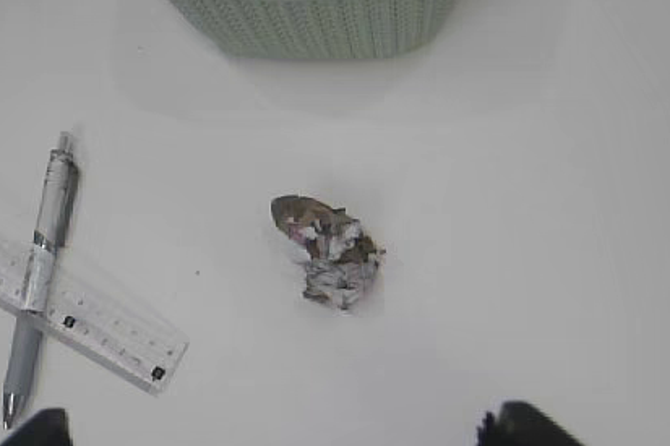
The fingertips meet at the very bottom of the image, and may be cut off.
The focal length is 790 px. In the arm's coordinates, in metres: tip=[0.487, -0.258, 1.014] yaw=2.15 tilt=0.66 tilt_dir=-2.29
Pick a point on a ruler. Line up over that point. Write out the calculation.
Ruler: pixel (106, 328)
Spot straight below the gripper: (375, 427)
Gap right in the picture ≈ -0.126 m
Gap up in the picture ≈ 0.048 m
Picture right, in the arm's axes = (cos(yaw), sin(yaw)) = (cos(2.15), sin(2.15)) = (-0.547, 0.837)
Picture up, in the arm's axes = (-sin(yaw), cos(yaw)) = (-0.837, -0.547)
Move = gap right × picture right + gap up × picture up = -0.126 × (-0.547, 0.837) + 0.048 × (-0.837, -0.547) = (0.029, -0.132) m
Target = tip + move = (0.487, -0.258) + (0.029, -0.132) = (0.516, -0.390) m
Distance to move = √(0.029² + (-0.132)²) = 0.135 m
Lined up before the move (within 0.02 m)? 0.135 ≥ 0.02, so no
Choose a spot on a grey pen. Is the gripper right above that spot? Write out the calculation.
Grey pen: pixel (62, 174)
Spot straight below the gripper: (375, 427)
Gap right in the picture ≈ -0.152 m
Gap up in the picture ≈ 0.127 m
Picture right, in the arm's axes = (cos(yaw), sin(yaw)) = (cos(2.15), sin(2.15)) = (-0.547, 0.837)
Picture up, in the arm's axes = (-sin(yaw), cos(yaw)) = (-0.837, -0.547)
Move = gap right × picture right + gap up × picture up = -0.152 × (-0.547, 0.837) + 0.127 × (-0.837, -0.547) = (-0.023, -0.197) m
Target = tip + move = (0.487, -0.258) + (-0.023, -0.197) = (0.464, -0.455) m
Distance to move = √((-0.023)² + (-0.197)²) = 0.198 m
Lined up (within 0.02 m)? 0.198 ≥ 0.02, so no
